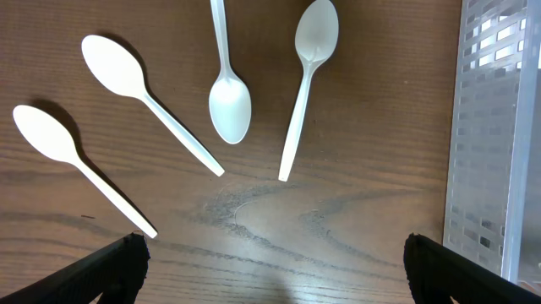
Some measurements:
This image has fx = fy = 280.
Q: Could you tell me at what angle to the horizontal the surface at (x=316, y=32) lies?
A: 3 degrees
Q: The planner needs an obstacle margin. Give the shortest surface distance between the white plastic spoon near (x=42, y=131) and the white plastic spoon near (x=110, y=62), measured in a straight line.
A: 5.5 cm
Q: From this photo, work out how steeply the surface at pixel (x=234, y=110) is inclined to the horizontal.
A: 6 degrees
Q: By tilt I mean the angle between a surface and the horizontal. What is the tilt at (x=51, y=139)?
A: 9 degrees
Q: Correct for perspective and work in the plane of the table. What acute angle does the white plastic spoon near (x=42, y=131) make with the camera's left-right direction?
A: 51 degrees
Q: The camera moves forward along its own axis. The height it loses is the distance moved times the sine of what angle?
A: 86 degrees
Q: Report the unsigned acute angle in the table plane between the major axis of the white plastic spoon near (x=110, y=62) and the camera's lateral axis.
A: 48 degrees
